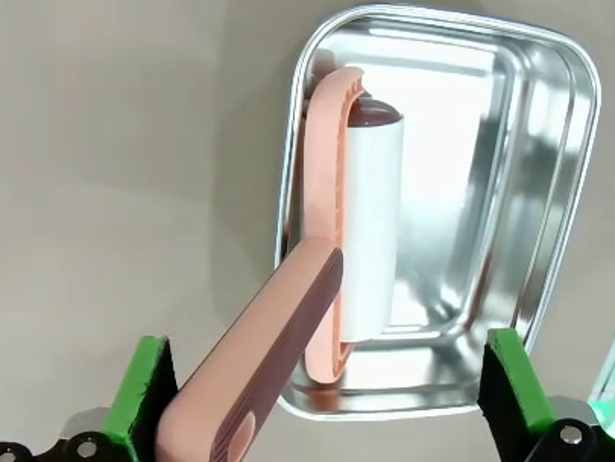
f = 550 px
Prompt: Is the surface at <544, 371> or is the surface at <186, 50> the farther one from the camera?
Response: the surface at <544, 371>

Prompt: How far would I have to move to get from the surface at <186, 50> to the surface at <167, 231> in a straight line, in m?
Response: 0.09 m

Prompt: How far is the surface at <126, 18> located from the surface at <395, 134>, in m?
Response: 0.12 m

